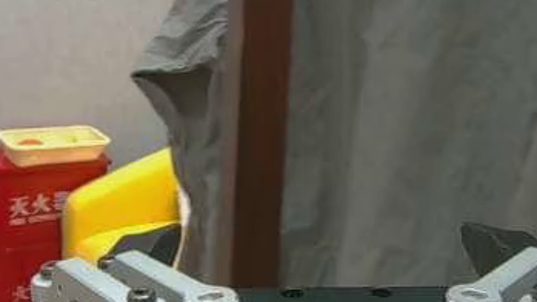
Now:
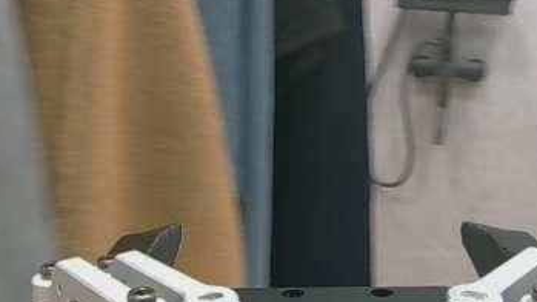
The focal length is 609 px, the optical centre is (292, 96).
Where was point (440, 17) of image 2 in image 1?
out of view
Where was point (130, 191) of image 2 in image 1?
out of view
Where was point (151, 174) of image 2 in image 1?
out of view
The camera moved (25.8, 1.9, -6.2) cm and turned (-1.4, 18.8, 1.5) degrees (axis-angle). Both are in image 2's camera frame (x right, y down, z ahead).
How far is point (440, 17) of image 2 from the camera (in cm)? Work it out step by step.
In image 1: out of view, so can't triangulate
Depth by eye ≈ 158.3 cm
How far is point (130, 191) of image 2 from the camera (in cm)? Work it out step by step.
In image 1: out of view, so can't triangulate
Depth by eye ≈ 31.7 cm
